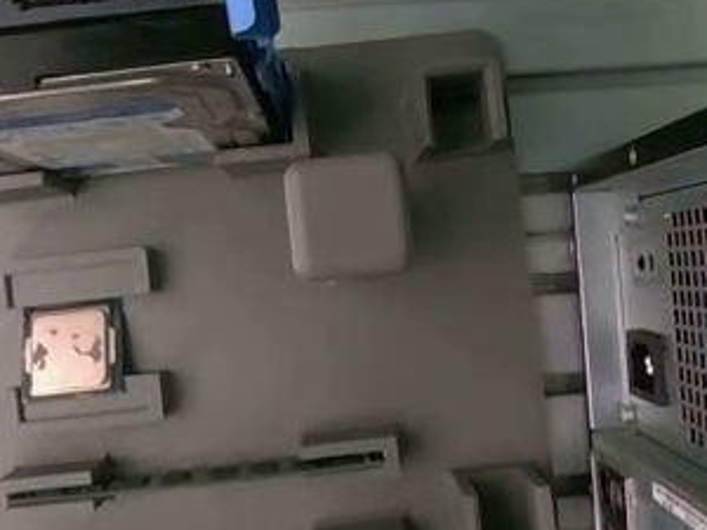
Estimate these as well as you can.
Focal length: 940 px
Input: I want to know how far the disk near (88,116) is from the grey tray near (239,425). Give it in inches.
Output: 6.0
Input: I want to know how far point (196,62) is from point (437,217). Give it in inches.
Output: 6.5
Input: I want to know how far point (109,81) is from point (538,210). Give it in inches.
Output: 7.8
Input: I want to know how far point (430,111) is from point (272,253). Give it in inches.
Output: 3.2
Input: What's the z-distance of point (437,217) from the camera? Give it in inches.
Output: 14.2
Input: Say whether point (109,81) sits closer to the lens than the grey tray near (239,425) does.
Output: yes
